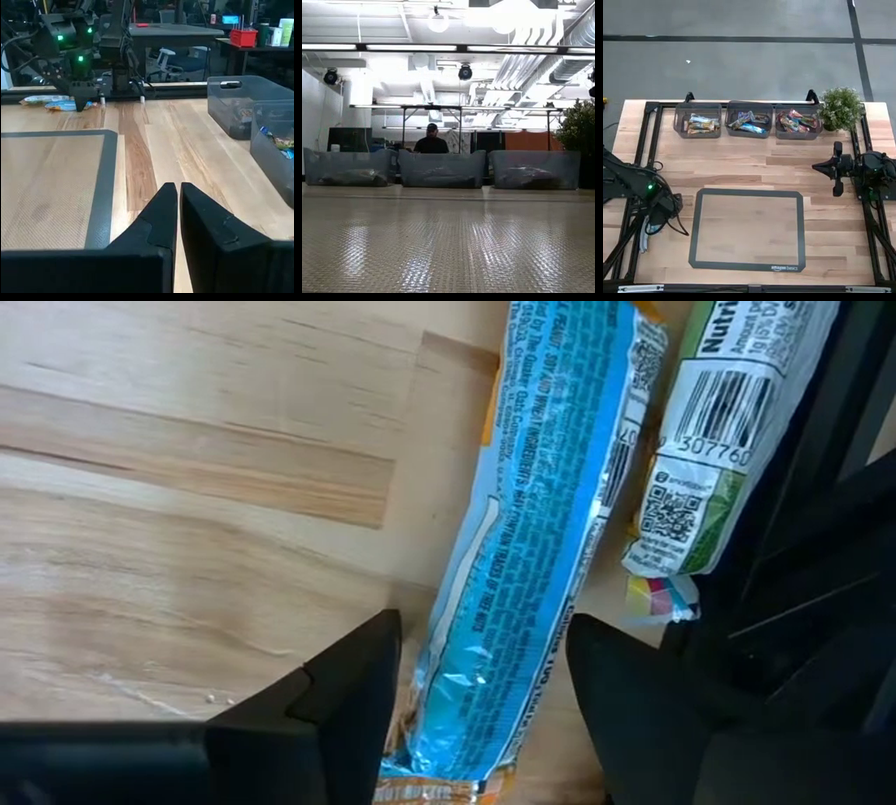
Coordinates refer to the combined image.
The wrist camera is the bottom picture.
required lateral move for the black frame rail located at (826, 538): right
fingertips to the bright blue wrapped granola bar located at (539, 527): 3 cm
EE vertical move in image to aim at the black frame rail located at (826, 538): up
